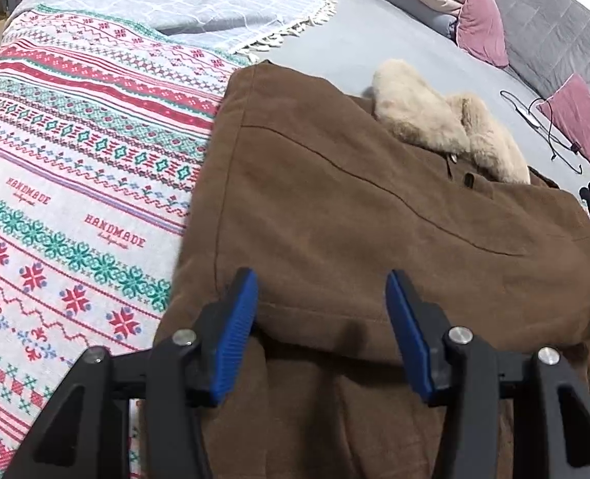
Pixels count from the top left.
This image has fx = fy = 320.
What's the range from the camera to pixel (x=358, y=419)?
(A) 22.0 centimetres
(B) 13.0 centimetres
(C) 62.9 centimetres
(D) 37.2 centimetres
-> (B) 13.0 centimetres
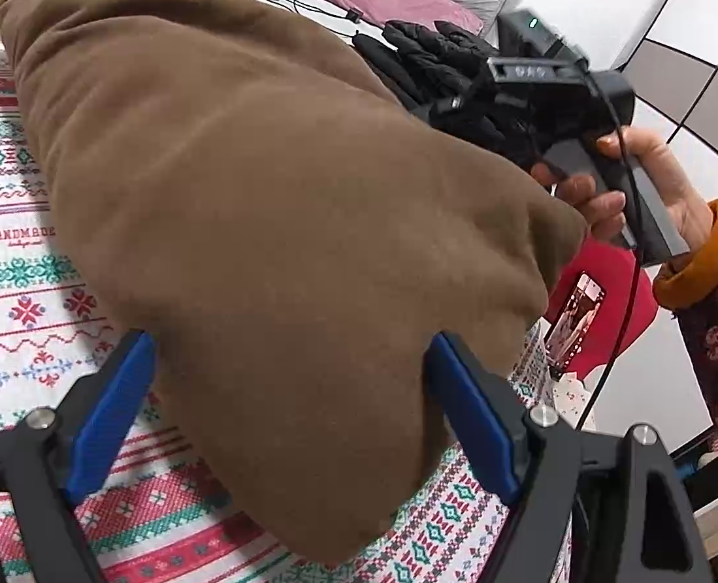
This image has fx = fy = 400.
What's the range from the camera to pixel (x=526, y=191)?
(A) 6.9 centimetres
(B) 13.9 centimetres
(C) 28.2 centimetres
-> (B) 13.9 centimetres
